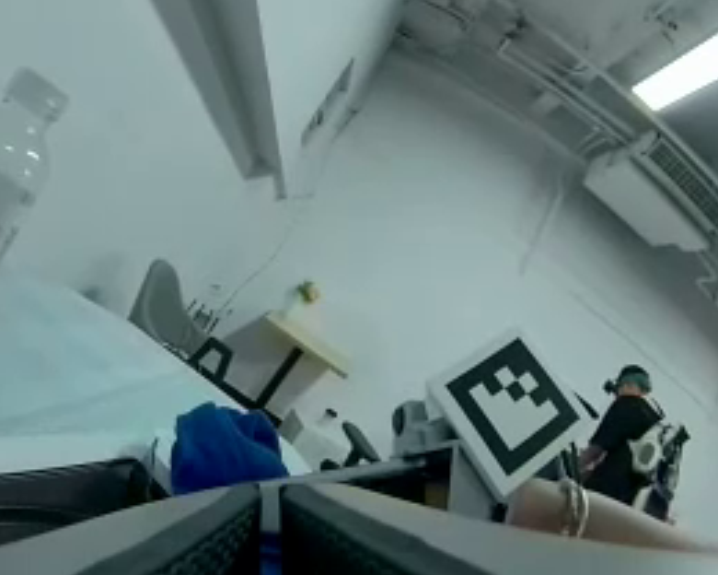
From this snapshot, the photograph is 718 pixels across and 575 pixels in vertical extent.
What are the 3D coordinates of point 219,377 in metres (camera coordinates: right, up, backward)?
(-0.521, -0.347, -1.501)

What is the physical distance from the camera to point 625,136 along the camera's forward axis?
271.0cm

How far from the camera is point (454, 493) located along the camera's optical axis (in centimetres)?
17.8

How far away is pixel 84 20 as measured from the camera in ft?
1.883

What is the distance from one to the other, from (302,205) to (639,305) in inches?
111.44

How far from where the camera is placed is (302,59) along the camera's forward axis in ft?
4.607

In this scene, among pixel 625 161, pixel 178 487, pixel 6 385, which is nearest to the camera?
pixel 178 487

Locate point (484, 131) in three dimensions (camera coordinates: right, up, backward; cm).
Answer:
(100.1, 119.6, -316.8)

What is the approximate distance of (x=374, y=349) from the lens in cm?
295.6

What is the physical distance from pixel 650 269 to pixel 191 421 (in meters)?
4.003

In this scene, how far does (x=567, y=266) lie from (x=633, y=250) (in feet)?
2.217

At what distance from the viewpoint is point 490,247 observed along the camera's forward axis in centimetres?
312.5

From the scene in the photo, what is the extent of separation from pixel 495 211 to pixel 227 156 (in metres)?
2.131

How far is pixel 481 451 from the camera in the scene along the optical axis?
18.7 cm

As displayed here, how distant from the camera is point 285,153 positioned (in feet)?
6.728

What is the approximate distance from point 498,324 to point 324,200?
1.562m

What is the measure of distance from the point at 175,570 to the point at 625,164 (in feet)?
10.780

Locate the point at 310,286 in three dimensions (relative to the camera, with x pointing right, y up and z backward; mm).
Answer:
(-333, 10, -2910)

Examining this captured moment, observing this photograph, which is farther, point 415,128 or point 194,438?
point 415,128

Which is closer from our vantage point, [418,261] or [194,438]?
[194,438]

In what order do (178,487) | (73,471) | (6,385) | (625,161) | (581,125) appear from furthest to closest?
1. (581,125)
2. (625,161)
3. (6,385)
4. (178,487)
5. (73,471)

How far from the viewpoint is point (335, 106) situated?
2.479 m

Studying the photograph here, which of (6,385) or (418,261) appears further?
(418,261)
